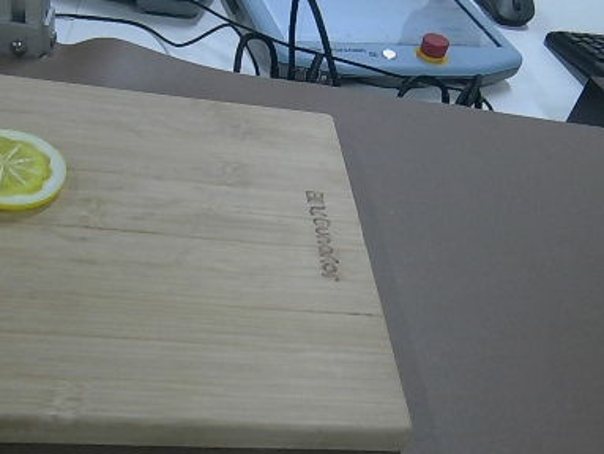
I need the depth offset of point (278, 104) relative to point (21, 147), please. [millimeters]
approximately 132 mm
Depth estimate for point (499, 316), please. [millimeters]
approximately 396 mm
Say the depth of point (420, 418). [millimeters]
approximately 333 mm
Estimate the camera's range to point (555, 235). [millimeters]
approximately 464 mm
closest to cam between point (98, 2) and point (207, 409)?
point (207, 409)
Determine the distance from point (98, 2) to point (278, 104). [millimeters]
approximately 381 mm
